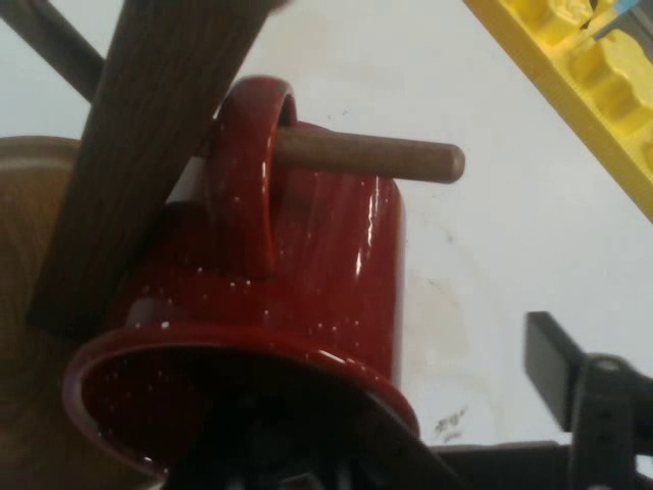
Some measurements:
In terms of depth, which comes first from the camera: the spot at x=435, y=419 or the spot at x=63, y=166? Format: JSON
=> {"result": "spot at x=63, y=166"}
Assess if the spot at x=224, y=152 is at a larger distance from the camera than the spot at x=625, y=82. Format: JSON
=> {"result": false}
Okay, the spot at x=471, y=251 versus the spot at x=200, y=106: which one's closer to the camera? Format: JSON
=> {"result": "spot at x=200, y=106"}
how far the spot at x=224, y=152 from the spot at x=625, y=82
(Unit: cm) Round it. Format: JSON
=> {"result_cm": 76}
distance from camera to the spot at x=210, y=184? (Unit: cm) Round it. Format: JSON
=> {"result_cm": 14}
